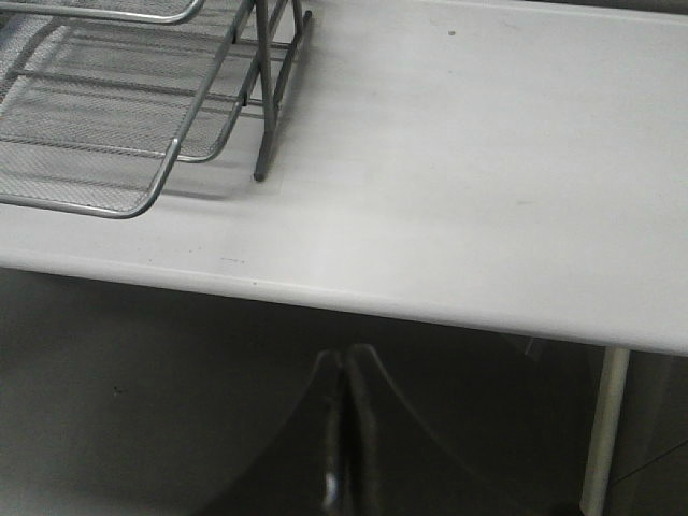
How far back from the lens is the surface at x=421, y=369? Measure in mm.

around 1085 millimeters

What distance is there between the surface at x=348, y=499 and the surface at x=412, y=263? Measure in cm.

around 35.9 centimeters

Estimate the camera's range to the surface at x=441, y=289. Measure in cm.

around 42.9 centimeters

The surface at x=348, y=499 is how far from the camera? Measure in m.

around 0.090 meters

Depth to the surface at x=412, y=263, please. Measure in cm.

around 44.4 centimeters

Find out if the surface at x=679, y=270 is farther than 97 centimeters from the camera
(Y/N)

N

